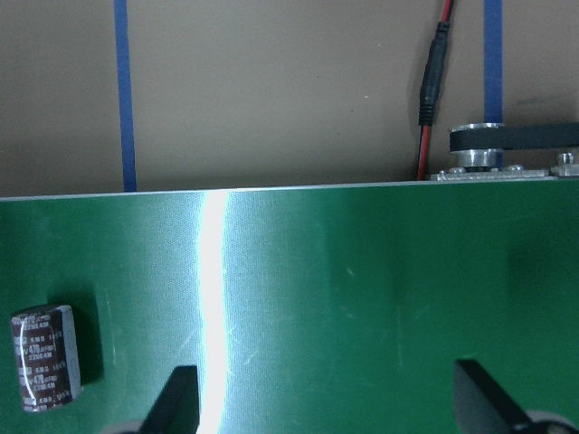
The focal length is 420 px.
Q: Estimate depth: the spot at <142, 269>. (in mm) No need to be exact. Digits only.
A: 228
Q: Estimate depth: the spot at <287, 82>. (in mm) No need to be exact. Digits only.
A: 269
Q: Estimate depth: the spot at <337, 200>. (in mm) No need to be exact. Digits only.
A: 200
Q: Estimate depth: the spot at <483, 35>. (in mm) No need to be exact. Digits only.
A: 241
